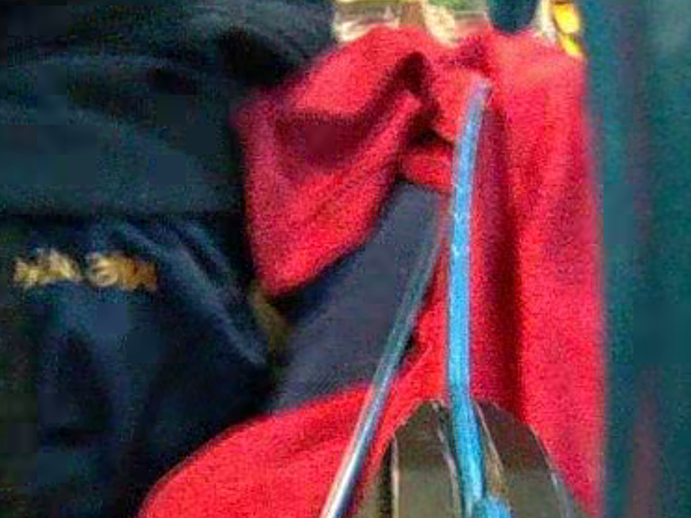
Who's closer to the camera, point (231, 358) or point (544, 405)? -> point (544, 405)
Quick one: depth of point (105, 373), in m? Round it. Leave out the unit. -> 0.21
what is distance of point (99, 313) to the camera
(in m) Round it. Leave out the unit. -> 0.21
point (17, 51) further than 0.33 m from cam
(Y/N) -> N.
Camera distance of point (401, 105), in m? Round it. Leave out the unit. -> 0.26
